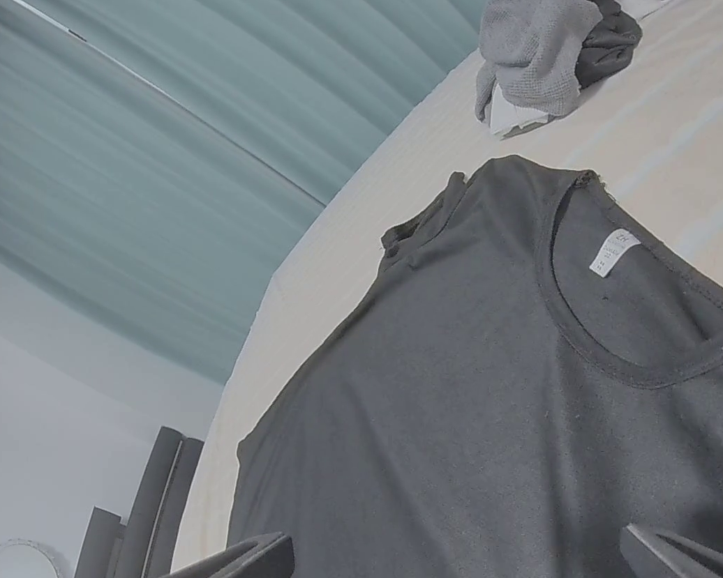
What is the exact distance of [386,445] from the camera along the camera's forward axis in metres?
0.253

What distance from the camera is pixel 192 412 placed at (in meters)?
2.383

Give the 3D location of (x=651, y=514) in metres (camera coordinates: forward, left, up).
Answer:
(0.086, -0.103, -0.080)

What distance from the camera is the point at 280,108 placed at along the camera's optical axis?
1.512 m

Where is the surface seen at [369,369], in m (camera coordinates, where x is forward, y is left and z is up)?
(0.341, -0.006, -0.076)

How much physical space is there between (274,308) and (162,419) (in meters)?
1.756

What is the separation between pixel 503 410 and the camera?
0.179 m

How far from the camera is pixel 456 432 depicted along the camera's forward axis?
0.201 meters

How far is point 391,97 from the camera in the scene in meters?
1.444

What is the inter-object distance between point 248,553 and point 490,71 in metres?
0.531

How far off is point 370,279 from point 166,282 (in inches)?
77.76

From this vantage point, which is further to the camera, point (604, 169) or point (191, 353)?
point (191, 353)

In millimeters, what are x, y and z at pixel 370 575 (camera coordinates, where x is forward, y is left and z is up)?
(187, 3, -180)

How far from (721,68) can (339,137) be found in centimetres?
151.4

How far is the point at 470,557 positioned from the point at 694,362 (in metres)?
0.140

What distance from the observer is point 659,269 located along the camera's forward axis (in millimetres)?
142

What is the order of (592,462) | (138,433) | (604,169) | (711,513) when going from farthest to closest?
(138,433), (604,169), (592,462), (711,513)

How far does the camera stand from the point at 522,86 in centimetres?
31.9

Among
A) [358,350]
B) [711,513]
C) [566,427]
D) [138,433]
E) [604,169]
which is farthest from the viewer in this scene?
[138,433]

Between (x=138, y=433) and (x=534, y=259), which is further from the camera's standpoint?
(x=138, y=433)

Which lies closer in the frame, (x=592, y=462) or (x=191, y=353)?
(x=592, y=462)

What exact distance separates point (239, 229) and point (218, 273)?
32.5cm

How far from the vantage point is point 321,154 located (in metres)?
1.613
